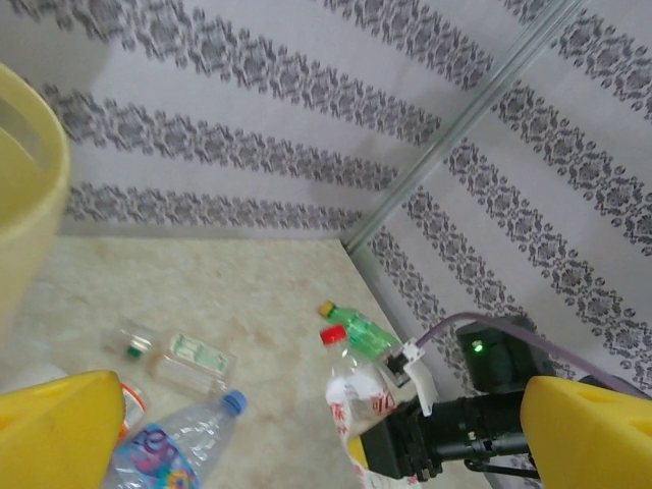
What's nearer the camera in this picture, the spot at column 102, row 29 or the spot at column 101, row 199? spot at column 102, row 29
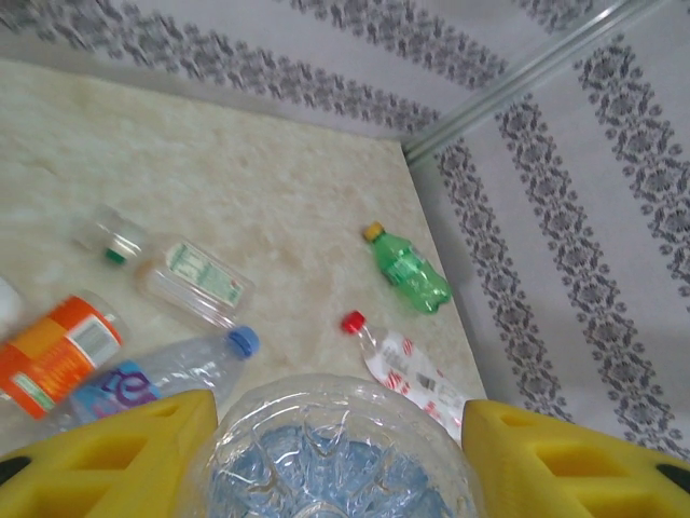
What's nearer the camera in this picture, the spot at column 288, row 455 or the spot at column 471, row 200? spot at column 288, row 455
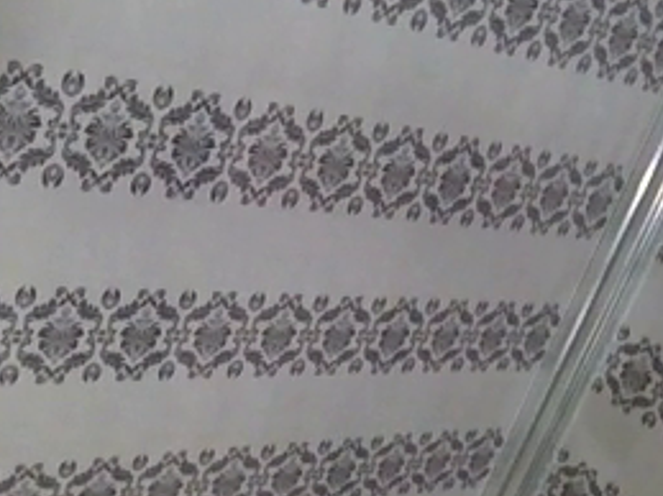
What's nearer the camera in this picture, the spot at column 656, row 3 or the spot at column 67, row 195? spot at column 67, row 195
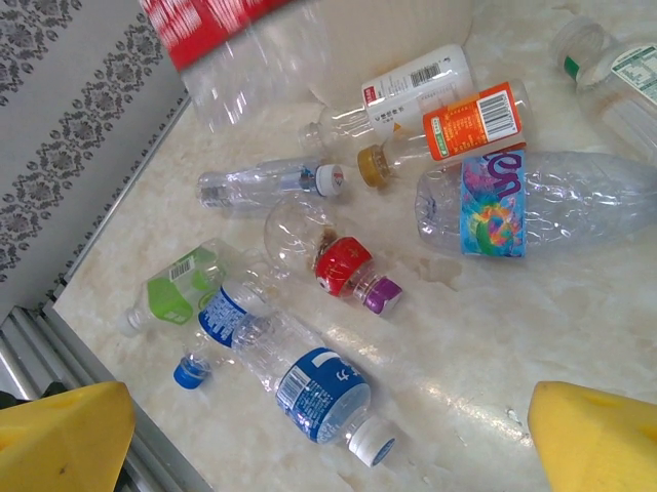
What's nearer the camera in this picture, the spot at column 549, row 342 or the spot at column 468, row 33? spot at column 549, row 342
